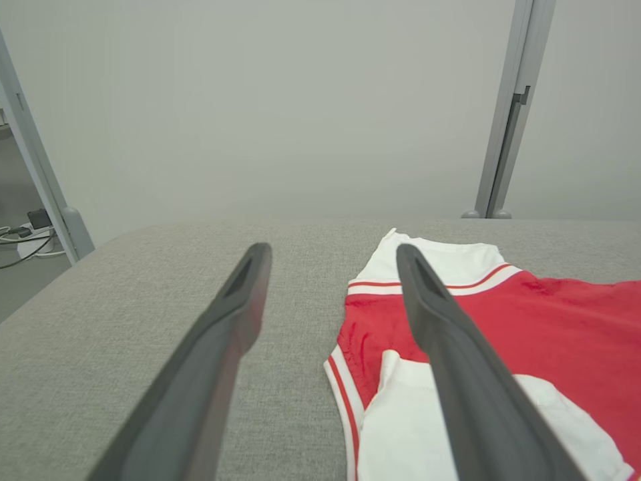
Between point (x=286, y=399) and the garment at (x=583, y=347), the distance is 21.8 centimeters.
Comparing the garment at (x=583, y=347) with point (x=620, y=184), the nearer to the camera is the garment at (x=583, y=347).
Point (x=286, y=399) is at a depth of 21.7 centimeters.
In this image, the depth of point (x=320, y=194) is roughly 76.0 centimeters.
